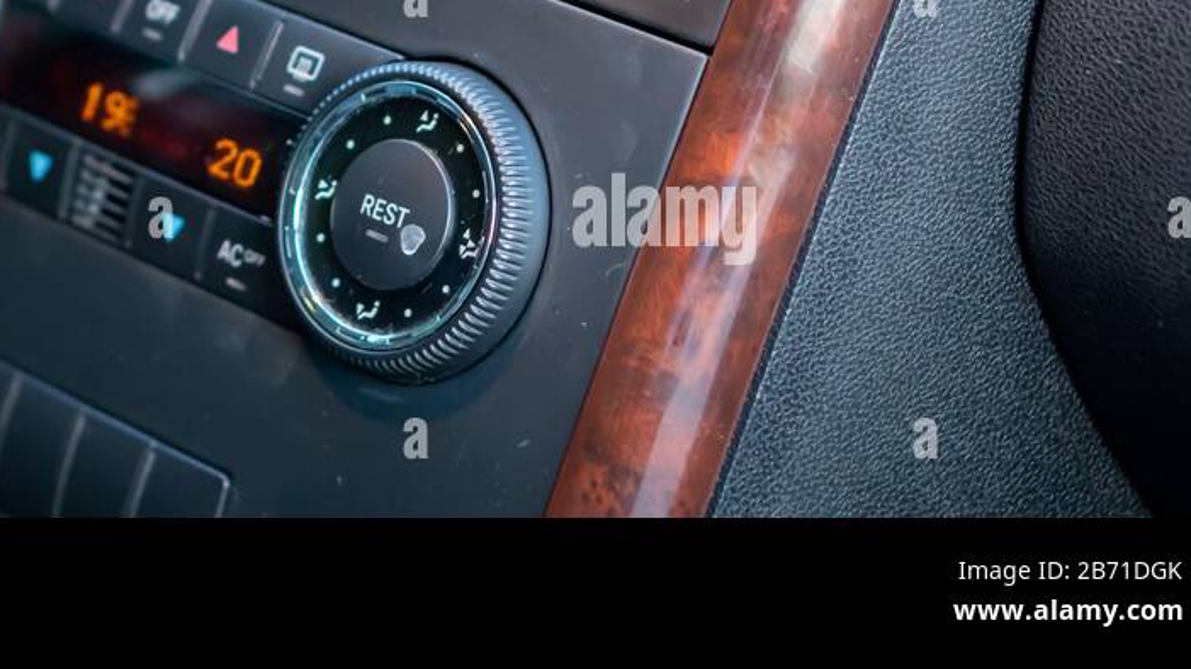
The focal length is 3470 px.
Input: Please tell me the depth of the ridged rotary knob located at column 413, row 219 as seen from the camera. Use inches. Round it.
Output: 26 inches
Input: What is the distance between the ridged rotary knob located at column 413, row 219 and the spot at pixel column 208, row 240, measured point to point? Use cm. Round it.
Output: 5 centimetres
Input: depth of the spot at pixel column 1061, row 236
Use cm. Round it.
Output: 67 centimetres
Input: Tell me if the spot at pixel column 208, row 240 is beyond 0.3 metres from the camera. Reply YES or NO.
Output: YES
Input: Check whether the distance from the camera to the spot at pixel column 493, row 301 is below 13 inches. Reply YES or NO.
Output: NO
